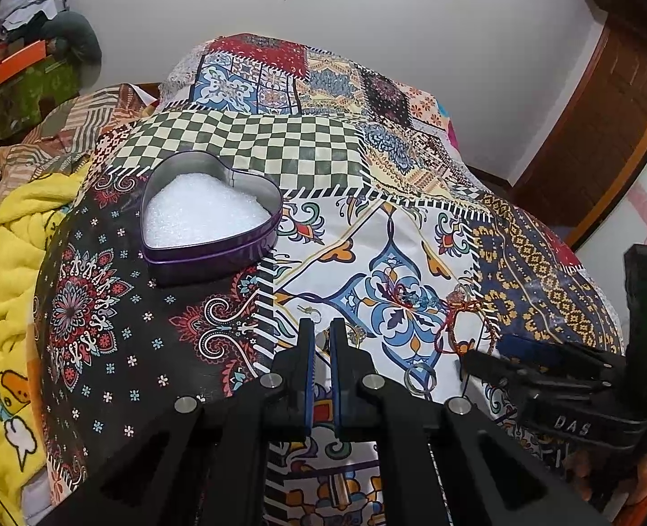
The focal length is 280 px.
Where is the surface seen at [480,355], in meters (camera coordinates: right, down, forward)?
(0.103, 0.062, 0.154)

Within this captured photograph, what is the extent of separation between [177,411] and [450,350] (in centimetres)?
18.0

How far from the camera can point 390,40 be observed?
1048 millimetres

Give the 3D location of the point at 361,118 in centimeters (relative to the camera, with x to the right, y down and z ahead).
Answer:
(8.0, -30.2, 52.2)

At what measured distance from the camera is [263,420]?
67mm

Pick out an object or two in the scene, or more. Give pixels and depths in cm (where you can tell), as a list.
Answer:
- patchwork-printed bedspread (242, 143): 24.4 cm
- yellow fleece blanket (3, 260)

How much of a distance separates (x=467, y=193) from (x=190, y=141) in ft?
1.220

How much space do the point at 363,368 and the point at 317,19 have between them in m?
1.453

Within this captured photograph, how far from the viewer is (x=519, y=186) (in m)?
1.774

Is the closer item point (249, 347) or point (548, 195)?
point (249, 347)

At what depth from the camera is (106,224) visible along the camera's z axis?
15.7cm

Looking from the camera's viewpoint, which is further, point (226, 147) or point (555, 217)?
point (555, 217)

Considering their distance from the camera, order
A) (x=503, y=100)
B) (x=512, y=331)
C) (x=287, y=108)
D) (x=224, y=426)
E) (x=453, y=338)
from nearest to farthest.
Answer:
1. (x=224, y=426)
2. (x=453, y=338)
3. (x=512, y=331)
4. (x=287, y=108)
5. (x=503, y=100)

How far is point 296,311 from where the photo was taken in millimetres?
164

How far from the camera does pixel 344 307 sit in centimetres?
17.8

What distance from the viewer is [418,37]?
102.7cm

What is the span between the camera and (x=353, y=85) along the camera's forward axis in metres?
0.569

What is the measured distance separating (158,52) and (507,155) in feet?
7.998
